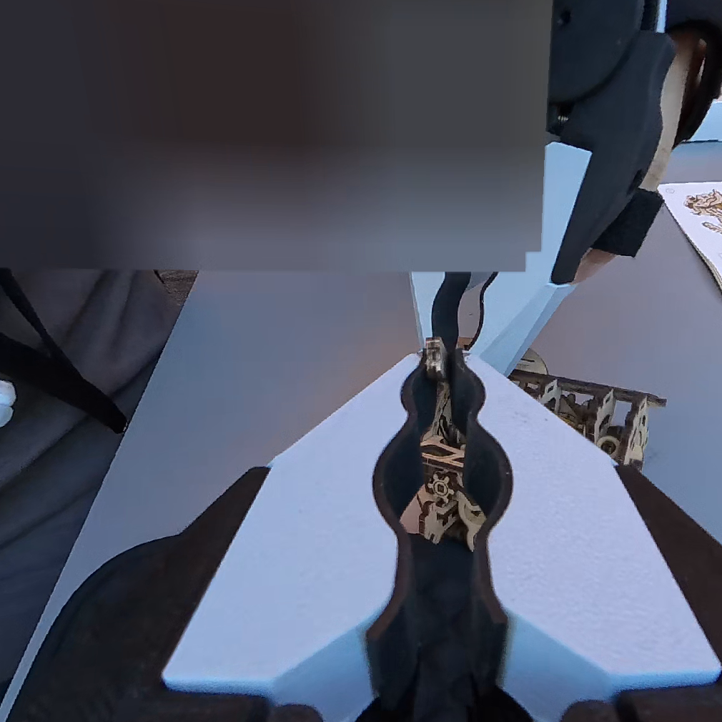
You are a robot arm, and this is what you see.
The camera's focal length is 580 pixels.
Estimate the distance between the camera and the surface at x=43, y=460. Roughly is fine. 32 cm.
Quick sanity check: the surface at x=178, y=570 more than 20 cm out from the camera? (yes/no) No.
Guess how far the surface at x=598, y=215 is from the lens. Roughly is fine. 17 cm.
How far is the surface at x=43, y=460 to the surface at x=494, y=500? Roughly is fine. 29 cm.
From where the camera sits, does the surface at x=206, y=578 lie nearer than the surface at x=635, y=678? (yes/no) No.
I need the actual distance from the surface at x=635, y=678 to the surface at x=206, y=578, not the on-screen one. Roughly is fine. 5 cm.
